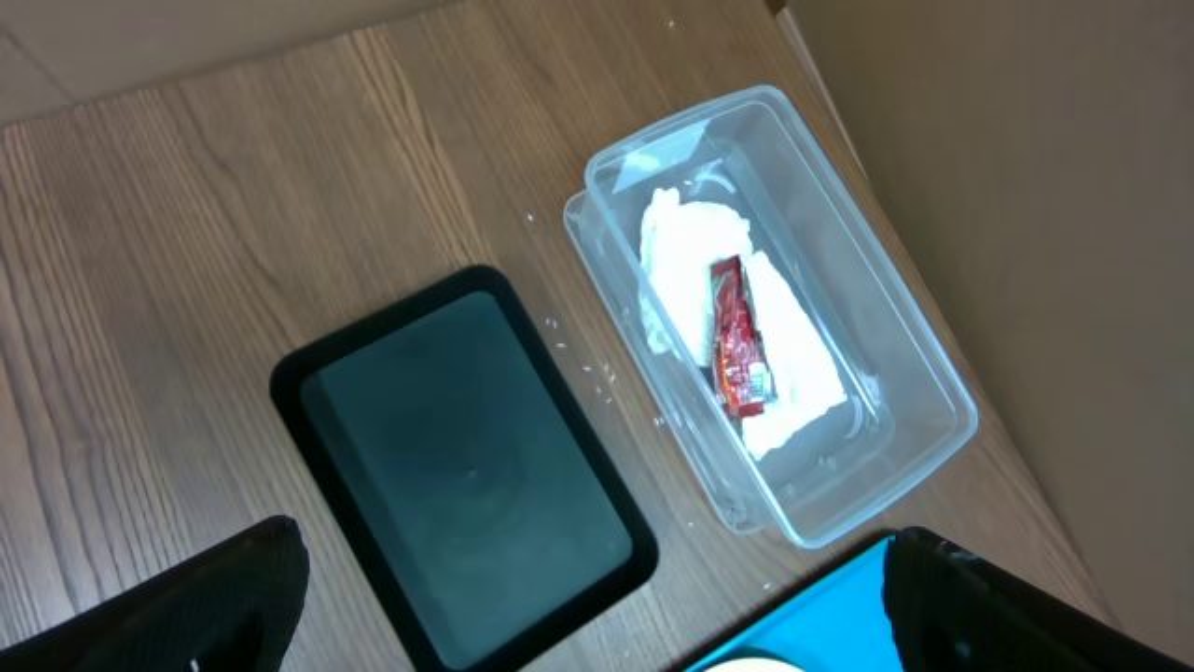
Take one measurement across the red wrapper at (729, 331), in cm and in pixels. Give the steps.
True size ≈ 12.8 cm
Edge pixels: (712, 266), (752, 414)
Size in pixels = √((752 - 712)² + (414 - 266)²) = 153 px
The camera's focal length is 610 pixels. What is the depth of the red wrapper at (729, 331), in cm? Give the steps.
Depth = focal length × true size / size in pixels = 610 × 12.8 / 153 = 51.0 cm
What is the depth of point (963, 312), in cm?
57.7
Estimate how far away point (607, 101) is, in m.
0.561
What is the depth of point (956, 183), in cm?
52.5
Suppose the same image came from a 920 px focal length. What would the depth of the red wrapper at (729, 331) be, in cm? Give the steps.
Depth = focal length × true size / size in pixels = 920 × 12.8 / 153 = 77.0 cm
